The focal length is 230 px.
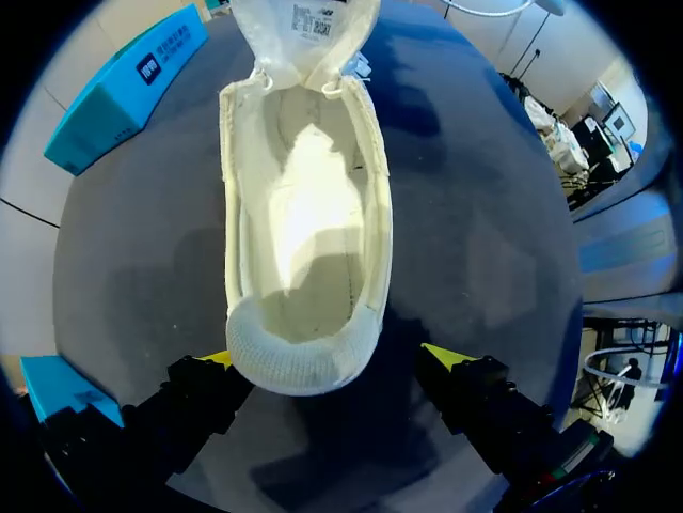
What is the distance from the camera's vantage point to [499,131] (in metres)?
0.205

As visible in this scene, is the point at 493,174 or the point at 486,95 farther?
the point at 486,95

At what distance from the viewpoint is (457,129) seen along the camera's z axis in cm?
20.2

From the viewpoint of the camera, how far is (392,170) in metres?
0.189

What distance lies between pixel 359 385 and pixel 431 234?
13.7 centimetres

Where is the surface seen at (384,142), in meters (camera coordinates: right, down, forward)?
(0.044, -0.116, 0.196)

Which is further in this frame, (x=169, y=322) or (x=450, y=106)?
(x=450, y=106)

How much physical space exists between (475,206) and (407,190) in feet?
0.236

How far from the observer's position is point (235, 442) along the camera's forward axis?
145 mm

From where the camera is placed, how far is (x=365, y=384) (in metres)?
0.159

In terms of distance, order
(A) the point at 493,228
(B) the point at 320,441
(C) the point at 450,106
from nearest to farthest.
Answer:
(B) the point at 320,441, (A) the point at 493,228, (C) the point at 450,106

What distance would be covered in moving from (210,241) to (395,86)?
0.276 m

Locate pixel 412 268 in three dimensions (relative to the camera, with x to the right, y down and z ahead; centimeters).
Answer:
(5.8, 0.5, 17.4)

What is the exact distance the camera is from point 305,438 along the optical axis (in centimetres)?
14.9

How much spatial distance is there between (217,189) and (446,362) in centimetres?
22.3

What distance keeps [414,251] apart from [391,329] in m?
0.065

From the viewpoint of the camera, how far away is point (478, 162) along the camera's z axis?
19.4 cm

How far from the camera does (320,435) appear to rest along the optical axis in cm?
15.0

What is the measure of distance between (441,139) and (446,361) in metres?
0.220

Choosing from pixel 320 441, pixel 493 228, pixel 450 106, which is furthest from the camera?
pixel 450 106

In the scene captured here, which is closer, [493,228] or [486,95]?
[493,228]

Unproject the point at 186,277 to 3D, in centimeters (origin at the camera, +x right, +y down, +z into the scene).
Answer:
(-14.0, 1.4, 17.2)

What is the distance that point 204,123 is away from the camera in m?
0.204
